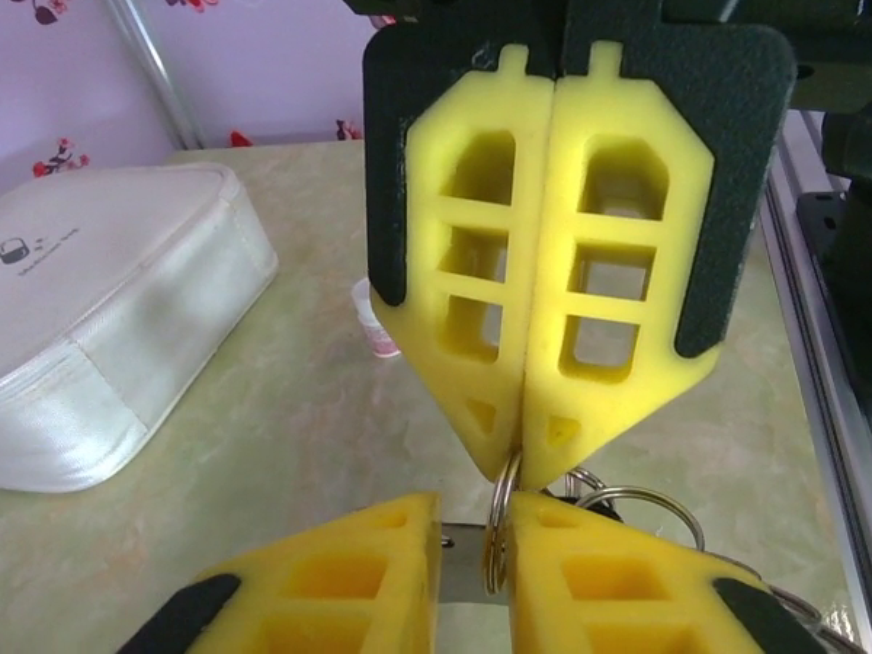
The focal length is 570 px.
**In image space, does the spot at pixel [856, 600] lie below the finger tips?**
yes

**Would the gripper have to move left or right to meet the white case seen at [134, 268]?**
left

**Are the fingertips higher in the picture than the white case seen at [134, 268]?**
no

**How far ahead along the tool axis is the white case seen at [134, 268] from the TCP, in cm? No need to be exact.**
26 centimetres

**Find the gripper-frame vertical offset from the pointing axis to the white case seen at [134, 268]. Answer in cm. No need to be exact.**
8 centimetres down

